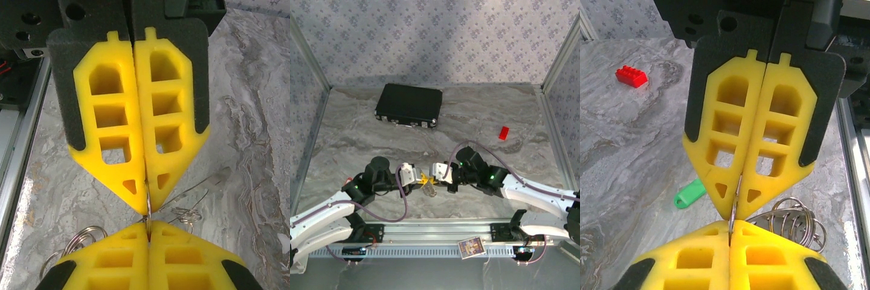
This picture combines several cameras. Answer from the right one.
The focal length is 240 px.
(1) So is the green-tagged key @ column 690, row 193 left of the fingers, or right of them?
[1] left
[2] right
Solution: 1
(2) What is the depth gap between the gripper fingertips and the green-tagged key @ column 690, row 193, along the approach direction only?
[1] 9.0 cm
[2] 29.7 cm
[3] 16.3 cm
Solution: 3
